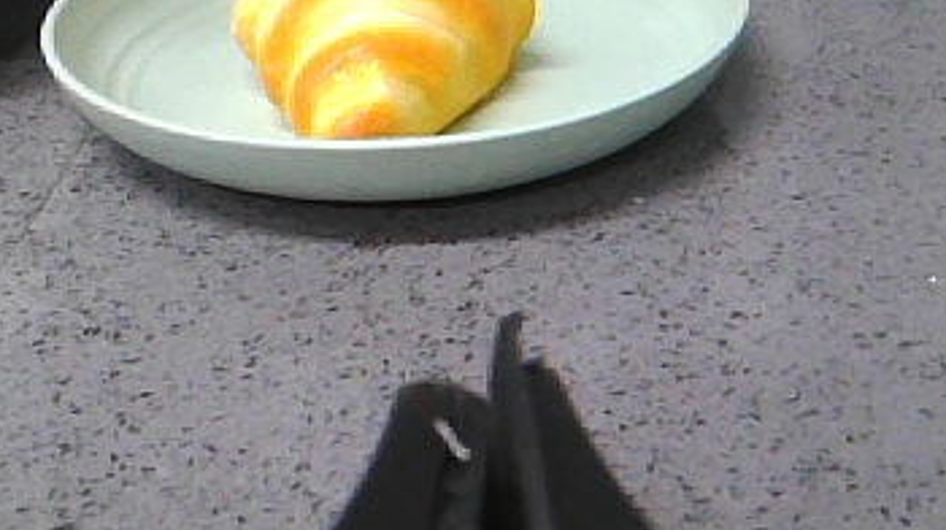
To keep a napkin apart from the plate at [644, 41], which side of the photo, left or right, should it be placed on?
Left
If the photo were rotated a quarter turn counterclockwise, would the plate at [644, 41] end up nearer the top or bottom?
Top
